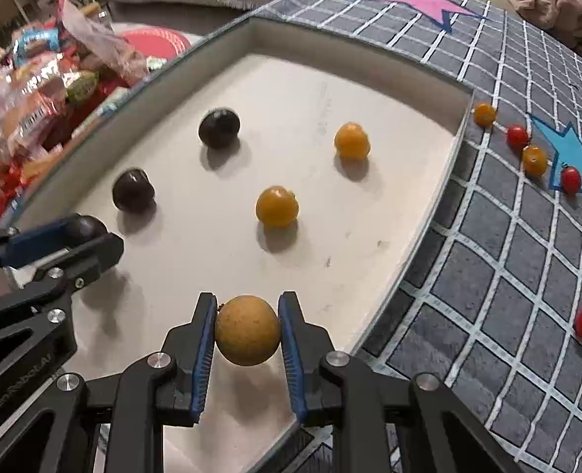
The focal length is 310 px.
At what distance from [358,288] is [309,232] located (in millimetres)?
40

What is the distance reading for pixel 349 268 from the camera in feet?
0.507

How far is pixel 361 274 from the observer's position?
15.3cm

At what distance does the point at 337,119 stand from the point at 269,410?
183mm

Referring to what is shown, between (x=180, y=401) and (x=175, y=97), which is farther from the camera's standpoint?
(x=175, y=97)

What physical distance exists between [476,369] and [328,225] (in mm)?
117

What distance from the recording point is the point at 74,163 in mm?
167

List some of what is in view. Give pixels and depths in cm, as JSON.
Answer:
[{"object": "tan round fruit", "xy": [247, 329], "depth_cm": 10.2}, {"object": "grey checked tablecloth", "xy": [500, 284], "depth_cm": 14.9}]

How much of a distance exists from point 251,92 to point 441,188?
158 mm

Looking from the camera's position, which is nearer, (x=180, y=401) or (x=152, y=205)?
(x=180, y=401)

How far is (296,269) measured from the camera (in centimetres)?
15.5

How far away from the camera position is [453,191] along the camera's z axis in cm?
17.6

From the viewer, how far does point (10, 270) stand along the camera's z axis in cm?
14.4

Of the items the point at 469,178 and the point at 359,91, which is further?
the point at 359,91

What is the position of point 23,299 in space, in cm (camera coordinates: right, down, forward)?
(-9.8, 2.5, 7.9)

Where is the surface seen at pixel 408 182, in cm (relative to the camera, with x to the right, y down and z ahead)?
(7.3, -3.2, 17.6)

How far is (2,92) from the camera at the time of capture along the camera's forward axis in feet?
1.273

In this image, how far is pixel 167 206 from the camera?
0.572 ft
